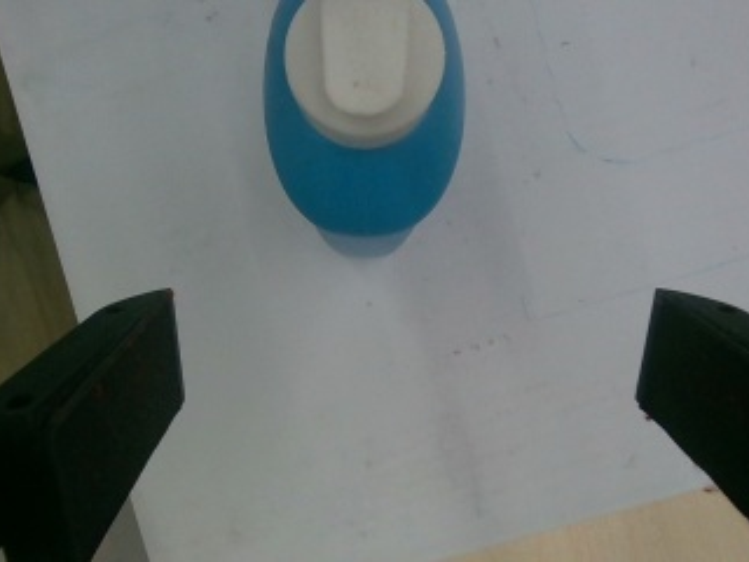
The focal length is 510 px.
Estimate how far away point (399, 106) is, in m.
0.100
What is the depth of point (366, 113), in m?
0.094
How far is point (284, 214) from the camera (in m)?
0.291
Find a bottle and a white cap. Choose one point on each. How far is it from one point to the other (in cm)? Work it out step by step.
Bottle: at (363, 99), depth ≈ 9.3 cm
White cap: at (363, 50), depth ≈ 9.3 cm
Difference in the image plane ≈ 0.9 cm
Depth difference = 9.3 − 9.3 = 0.0 cm
Distance = √(difference in the image plane² + depth difference²) = √(0.9² + 0.0²) = 0.9 cm
